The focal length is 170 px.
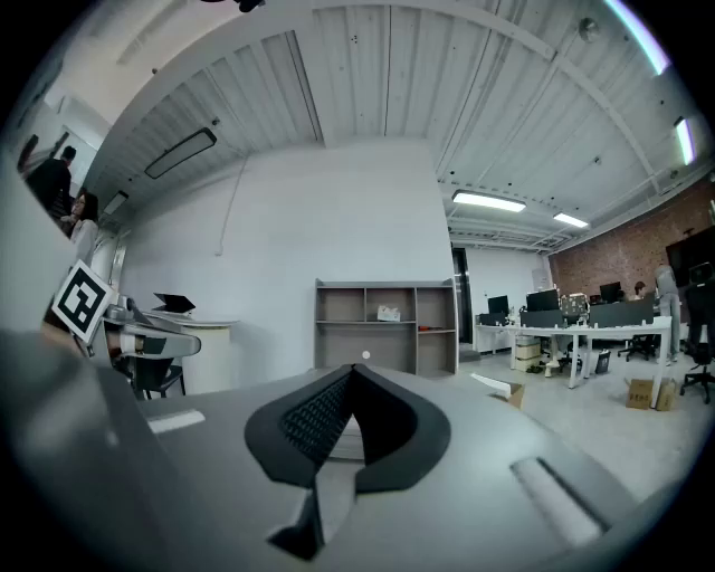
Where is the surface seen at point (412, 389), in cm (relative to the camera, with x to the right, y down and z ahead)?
(2.7, 5.2, 7.3)

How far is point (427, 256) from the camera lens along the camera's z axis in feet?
3.82

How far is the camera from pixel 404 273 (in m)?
1.15

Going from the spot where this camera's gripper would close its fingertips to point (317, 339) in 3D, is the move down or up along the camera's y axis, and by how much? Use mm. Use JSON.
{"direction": "down", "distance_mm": 294}

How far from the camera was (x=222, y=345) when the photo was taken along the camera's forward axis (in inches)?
32.21

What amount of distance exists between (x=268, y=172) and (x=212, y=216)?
2.370 ft

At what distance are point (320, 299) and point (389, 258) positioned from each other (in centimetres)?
55.7

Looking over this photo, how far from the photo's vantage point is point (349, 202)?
4.162ft

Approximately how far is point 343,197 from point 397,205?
436mm

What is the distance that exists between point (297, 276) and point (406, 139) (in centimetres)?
174.9

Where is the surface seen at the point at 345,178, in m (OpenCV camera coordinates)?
(-0.100, -0.917, 1.319)

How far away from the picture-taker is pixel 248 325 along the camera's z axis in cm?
112.7

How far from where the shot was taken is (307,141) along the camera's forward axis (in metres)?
1.45

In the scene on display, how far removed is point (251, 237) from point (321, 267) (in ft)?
2.26

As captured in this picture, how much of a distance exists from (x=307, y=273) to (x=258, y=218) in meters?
0.71

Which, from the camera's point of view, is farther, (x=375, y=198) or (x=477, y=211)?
(x=477, y=211)

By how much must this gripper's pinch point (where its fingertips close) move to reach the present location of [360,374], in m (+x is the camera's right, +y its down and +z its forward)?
(0.009, 0.002, -0.011)

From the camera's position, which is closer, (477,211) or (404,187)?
(404,187)

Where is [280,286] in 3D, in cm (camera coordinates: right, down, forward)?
(-55.7, 1.8, 116.9)

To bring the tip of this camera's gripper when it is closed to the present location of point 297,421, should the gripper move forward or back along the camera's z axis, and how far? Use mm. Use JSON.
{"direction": "back", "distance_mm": 52}

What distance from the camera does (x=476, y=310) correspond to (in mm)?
3666

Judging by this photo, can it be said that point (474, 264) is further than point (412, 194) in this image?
Yes

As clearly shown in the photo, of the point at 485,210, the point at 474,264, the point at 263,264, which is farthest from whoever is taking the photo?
the point at 474,264

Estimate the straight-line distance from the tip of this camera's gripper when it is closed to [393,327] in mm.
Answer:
1037

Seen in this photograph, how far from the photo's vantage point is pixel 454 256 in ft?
13.35

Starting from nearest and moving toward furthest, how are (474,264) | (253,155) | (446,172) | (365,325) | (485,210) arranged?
(365,325) < (253,155) < (446,172) < (485,210) < (474,264)

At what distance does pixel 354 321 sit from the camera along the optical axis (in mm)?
1097
